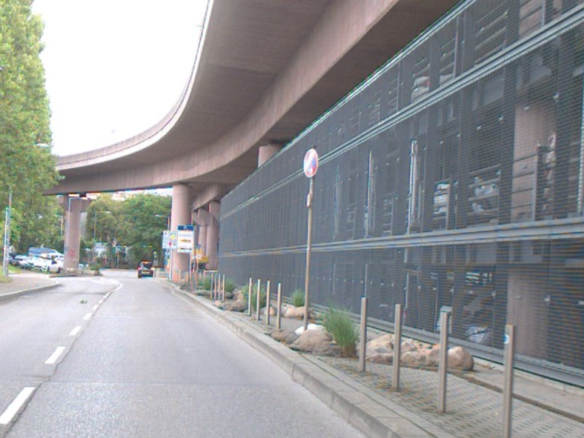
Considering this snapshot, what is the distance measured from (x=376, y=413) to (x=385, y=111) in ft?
60.4

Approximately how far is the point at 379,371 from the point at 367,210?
1502 cm

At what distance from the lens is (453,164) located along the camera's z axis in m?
22.1

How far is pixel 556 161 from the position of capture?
54.7 feet

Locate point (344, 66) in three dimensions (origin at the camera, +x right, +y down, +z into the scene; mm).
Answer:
(1764, -4991, 41655)

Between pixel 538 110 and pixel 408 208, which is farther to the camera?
pixel 408 208

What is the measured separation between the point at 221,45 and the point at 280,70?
5.65 meters

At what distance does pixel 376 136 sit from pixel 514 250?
11355mm

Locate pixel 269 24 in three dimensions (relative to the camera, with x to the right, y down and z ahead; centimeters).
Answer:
(-93, -742, 4843)

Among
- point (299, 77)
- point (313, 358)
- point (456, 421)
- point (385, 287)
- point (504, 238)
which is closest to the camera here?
point (456, 421)

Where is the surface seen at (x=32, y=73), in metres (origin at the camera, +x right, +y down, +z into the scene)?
(-15.10, -8.16, 68.87)

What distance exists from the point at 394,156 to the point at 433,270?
470 cm

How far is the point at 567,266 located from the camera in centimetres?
1629

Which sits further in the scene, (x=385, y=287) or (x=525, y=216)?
(x=385, y=287)

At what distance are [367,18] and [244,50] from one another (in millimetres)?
20006

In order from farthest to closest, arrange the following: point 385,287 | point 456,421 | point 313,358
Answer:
point 385,287, point 313,358, point 456,421

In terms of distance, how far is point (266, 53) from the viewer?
182 ft

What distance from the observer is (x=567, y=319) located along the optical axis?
1621 cm

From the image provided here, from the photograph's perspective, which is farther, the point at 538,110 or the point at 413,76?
the point at 413,76

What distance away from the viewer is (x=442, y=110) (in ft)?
75.3

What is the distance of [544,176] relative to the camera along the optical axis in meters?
17.4

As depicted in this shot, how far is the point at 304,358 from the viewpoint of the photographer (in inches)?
644

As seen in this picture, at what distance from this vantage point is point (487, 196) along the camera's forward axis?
1982cm
